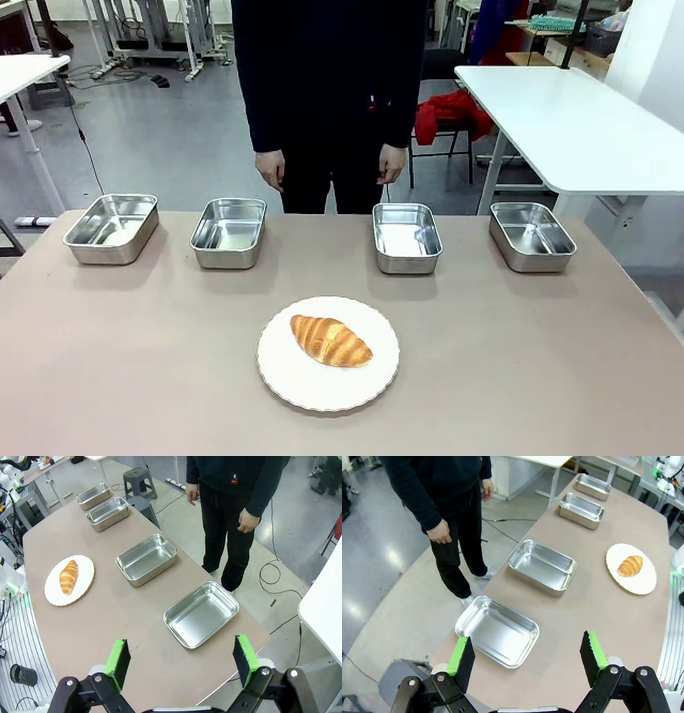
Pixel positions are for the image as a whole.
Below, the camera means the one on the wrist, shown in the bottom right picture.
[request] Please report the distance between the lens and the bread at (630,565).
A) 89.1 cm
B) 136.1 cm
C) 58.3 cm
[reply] C
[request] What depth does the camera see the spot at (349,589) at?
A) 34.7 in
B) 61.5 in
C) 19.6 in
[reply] B
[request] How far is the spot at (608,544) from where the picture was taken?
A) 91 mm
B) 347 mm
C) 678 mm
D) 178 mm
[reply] C
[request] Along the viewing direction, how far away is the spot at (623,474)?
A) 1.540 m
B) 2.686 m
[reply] B
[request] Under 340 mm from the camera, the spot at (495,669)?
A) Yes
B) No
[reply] B
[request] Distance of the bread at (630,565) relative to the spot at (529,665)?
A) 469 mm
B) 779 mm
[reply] A
